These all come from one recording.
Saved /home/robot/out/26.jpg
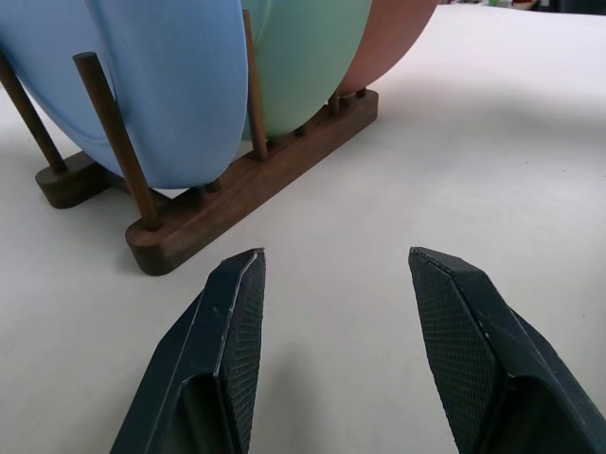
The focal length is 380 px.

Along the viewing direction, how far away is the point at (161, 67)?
13 cm.
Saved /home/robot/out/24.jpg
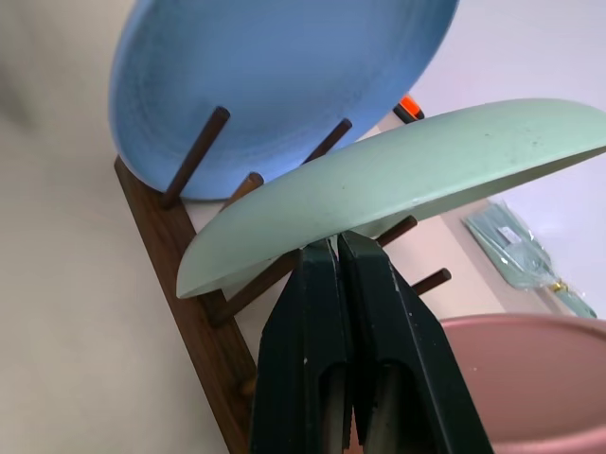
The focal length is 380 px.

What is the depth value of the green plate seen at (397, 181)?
9 cm or so.
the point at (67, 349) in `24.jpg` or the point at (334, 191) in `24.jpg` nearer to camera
The point at (334, 191) in `24.jpg` is closer.
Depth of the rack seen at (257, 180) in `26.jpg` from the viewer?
Roughly 21 cm from the viewpoint.
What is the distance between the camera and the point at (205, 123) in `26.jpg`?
About 14 cm.
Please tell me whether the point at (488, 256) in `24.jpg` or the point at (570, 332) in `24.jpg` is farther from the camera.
The point at (488, 256) in `24.jpg`, it's more distant.
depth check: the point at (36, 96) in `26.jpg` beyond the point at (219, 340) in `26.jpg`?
yes
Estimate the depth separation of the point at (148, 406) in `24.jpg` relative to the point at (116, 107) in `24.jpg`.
The point at (148, 406) in `24.jpg` is farther by 3 cm.
